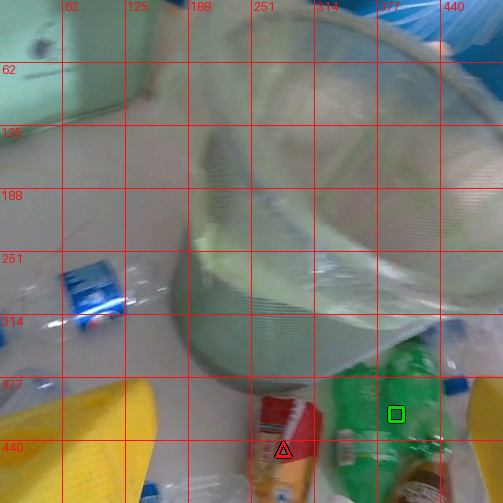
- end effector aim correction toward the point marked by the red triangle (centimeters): 2.1 left, then 25.1 down
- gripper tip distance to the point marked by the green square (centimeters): 38.6
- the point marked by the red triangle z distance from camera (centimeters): 36.9
